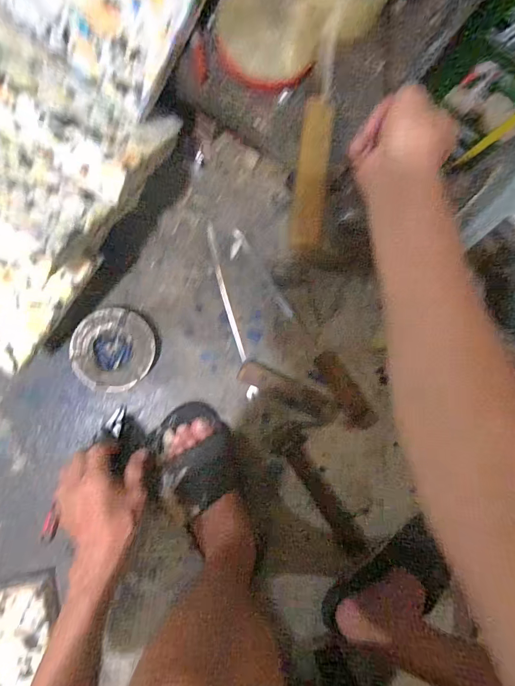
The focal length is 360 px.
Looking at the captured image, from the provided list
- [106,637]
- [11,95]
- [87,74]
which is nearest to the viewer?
[11,95]

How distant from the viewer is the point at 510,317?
416 millimetres

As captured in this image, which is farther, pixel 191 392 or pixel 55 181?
pixel 191 392

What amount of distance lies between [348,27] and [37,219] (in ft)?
1.203

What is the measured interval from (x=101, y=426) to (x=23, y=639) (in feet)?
0.945

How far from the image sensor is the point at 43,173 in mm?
334

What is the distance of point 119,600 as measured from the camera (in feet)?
1.679

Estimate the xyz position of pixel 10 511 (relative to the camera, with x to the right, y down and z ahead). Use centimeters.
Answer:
(-34.6, 23.7, 50.4)

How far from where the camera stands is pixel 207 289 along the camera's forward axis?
0.551 m

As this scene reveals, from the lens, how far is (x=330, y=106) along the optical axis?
365mm

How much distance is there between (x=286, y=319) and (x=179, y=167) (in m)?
0.281

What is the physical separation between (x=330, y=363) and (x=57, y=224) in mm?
417

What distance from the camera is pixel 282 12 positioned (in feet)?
1.206

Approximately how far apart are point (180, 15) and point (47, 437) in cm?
52.7

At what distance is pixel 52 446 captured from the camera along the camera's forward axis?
1.708 ft

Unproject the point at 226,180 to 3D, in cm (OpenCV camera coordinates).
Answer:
(-4.7, -25.0, 56.1)

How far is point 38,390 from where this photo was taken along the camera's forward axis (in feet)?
1.697

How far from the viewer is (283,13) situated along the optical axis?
1.208 ft

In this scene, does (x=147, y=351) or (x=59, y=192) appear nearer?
(x=59, y=192)

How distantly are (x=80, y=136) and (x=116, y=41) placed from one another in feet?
0.354

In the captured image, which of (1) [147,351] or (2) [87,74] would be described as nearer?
(2) [87,74]

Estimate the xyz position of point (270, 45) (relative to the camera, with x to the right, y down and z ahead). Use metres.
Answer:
(0.014, -0.295, 0.364)

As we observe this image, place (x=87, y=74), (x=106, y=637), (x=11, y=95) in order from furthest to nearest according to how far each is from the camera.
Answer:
(x=106, y=637) → (x=87, y=74) → (x=11, y=95)
